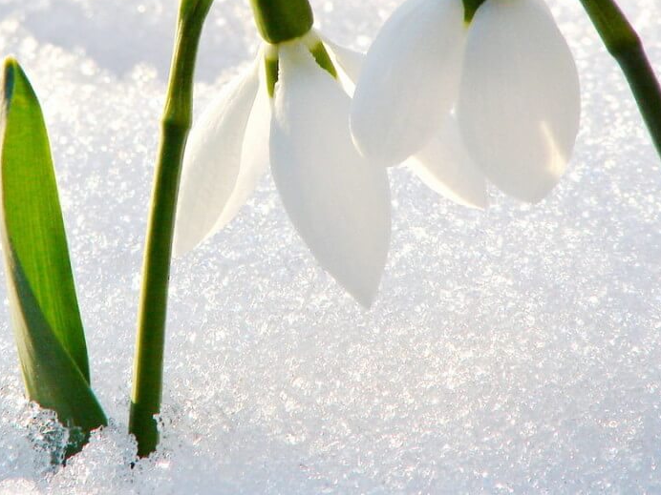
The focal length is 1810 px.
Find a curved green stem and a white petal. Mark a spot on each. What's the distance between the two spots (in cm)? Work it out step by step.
Curved green stem: at (159, 246), depth ~ 17.0 cm
White petal: at (328, 175), depth ~ 16.3 cm
Difference across the image ~ 1.7 cm
Depth difference = 17.0 - 16.3 = 0.7 cm
Straight-line distance = sqrt(difference across the image**2 + depth difference**2) = sqrt(1.7**2 + 0.7**2) = 1.8 cm
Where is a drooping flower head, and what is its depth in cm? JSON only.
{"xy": [292, 146], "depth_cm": 16.4}
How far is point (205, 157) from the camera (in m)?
0.170
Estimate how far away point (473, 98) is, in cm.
15.8
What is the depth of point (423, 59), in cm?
15.8
